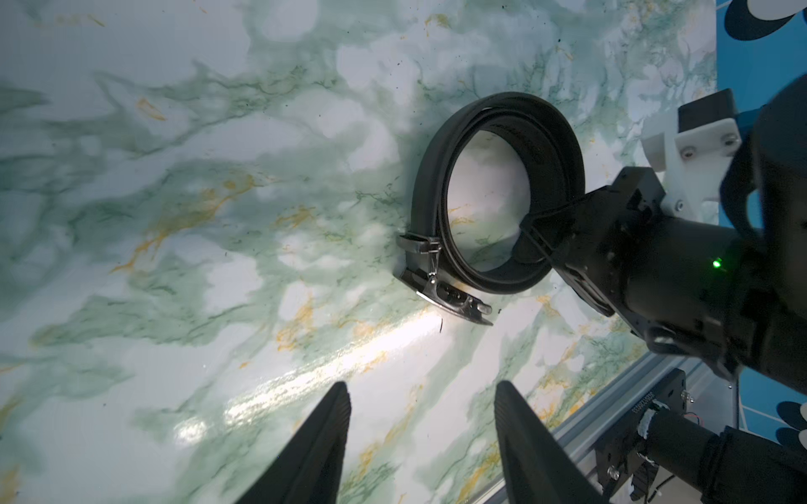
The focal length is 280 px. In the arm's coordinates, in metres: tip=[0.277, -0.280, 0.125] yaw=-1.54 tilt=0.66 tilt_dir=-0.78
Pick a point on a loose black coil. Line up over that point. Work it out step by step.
Loose black coil: at (436, 183)
Going straight down, the gripper lands at: (339, 313)
Gap right in the picture ≈ 0.053 m
Gap up in the picture ≈ 0.079 m
Picture right, in the arm's axes = (cos(yaw), sin(yaw)) = (cos(-1.54), sin(-1.54)) = (0.031, -1.000)
Picture up, in the arm's axes = (-sin(yaw), cos(yaw)) = (1.000, 0.031)
Move = gap right * picture right + gap up * picture up = 0.053 * (0.031, -1.000) + 0.079 * (1.000, 0.031) = (0.081, -0.051) m
Goal = tip + move = (0.277, -0.280) + (0.081, -0.051) = (0.358, -0.331) m
Distance to move = sqrt(0.081^2 + (-0.051)^2) = 0.096 m
Already lined up (within 0.02 m)? 0.096 >= 0.02, so no
